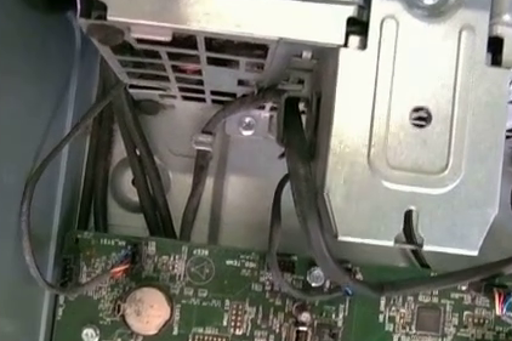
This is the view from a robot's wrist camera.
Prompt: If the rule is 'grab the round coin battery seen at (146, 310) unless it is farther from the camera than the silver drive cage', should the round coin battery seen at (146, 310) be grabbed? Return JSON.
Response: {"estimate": "no"}

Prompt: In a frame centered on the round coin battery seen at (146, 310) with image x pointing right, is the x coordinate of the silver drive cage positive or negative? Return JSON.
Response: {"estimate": "positive"}

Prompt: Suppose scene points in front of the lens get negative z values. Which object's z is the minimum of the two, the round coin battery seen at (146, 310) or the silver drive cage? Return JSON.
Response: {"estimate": "the round coin battery"}

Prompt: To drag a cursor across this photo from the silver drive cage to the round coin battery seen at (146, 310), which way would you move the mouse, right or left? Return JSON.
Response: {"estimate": "left"}

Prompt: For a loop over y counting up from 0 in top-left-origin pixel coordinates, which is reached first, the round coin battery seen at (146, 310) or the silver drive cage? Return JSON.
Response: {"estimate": "the silver drive cage"}

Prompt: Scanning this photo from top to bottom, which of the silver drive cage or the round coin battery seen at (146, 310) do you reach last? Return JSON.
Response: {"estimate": "the round coin battery"}

